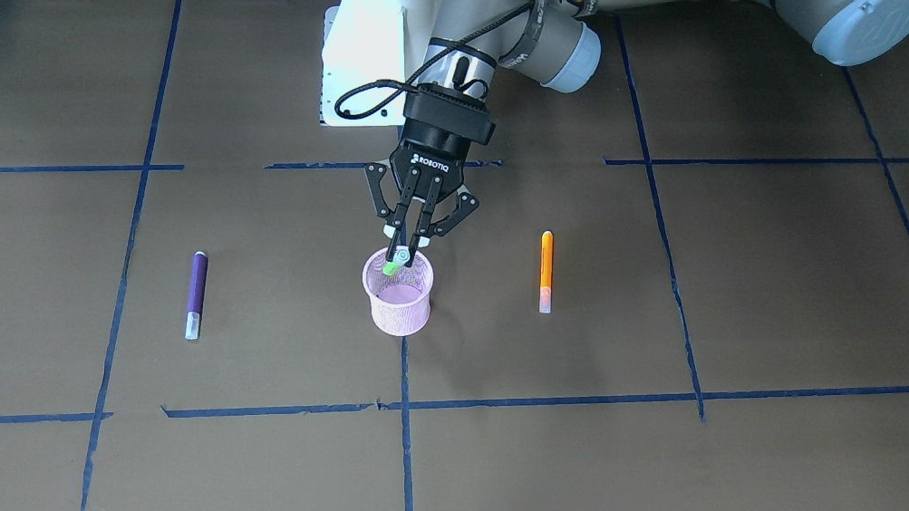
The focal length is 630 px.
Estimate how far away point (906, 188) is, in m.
1.02
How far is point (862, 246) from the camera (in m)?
0.97
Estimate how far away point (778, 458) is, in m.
0.82
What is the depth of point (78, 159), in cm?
97.3
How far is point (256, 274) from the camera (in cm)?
90.7
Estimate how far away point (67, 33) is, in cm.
107.6
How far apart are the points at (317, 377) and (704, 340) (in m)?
0.55
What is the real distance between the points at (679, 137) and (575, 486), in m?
0.62
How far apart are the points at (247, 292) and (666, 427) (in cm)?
61.0
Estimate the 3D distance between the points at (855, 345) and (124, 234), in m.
1.08
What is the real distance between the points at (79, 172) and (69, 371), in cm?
32.9
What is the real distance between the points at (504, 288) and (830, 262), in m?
0.51
